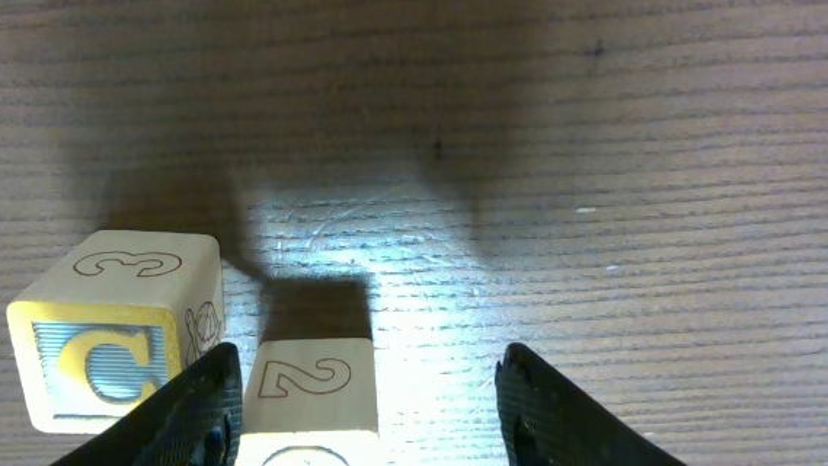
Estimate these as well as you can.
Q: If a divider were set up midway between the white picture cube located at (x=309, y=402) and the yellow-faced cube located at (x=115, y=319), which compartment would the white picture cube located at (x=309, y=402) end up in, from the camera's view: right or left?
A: Right
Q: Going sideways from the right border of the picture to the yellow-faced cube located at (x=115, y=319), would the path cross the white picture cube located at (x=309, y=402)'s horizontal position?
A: Yes
